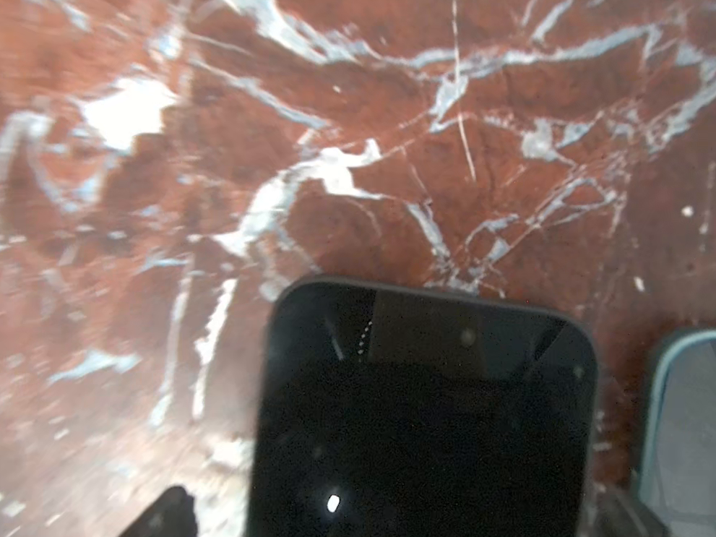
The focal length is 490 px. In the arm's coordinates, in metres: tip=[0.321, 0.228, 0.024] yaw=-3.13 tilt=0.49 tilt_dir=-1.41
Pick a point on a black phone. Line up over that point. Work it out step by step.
Black phone: pixel (419, 454)
Going straight down, the gripper lands at: (388, 477)
Offset right in the picture ≈ 0.006 m
Offset up in the picture ≈ 0.005 m
Picture right, in the arm's axes = (cos(yaw), sin(yaw)) = (cos(-3.13), sin(-3.13)) = (-1.000, -0.012)
Picture up, in the arm's axes = (-sin(yaw), cos(yaw)) = (0.012, -1.000)
Move = offset right × picture right + offset up × picture up = 0.006 × (-1.000, -0.012) + 0.005 × (0.012, -1.000) = (-0.006, -0.005) m
Target = tip + move = (0.321, 0.228) + (-0.006, -0.005) = (0.315, 0.223) m
Length of the move = √((-0.006)² + (-0.005)²) = 0.008 m
Lined up already (within 0.02 m)? 0.008 < 0.02, so yes
